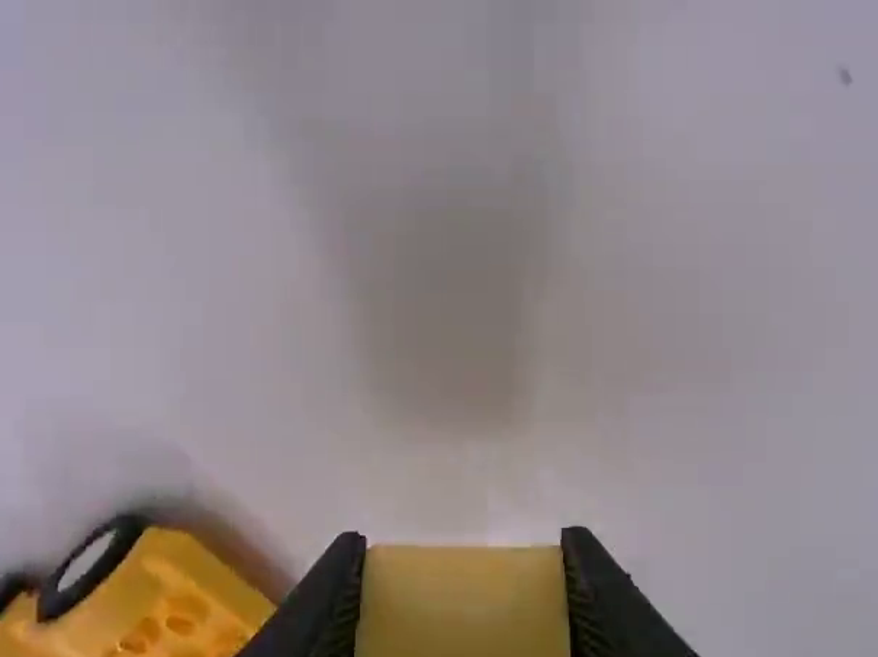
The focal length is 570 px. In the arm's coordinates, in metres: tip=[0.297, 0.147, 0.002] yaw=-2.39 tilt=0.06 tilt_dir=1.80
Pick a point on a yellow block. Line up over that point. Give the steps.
Yellow block: at (465, 625)
Where the gripper would land: (470, 563)
Gap right in the image: about -0.001 m
Gap up in the image: about 0.001 m
Image right, in the arm's axes = (cos(yaw), sin(yaw)) = (cos(-2.39), sin(-2.39)) = (-0.731, -0.683)
Image up, in the arm's axes = (-sin(yaw), cos(yaw)) = (0.683, -0.731)
Move = gap right * image right + gap up * image up = -0.001 * (-0.731, -0.683) + 0.001 * (0.683, -0.731) = (0.001, 0.000) m
Goal = tip + move = (0.297, 0.147) + (0.001, 0.000) = (0.298, 0.147) m
Distance to move = sqrt(0.001^2 + 0.000^2) = 0.001 m
Lined up before the move (within 0.02 m)? 0.001 < 0.02, so yes
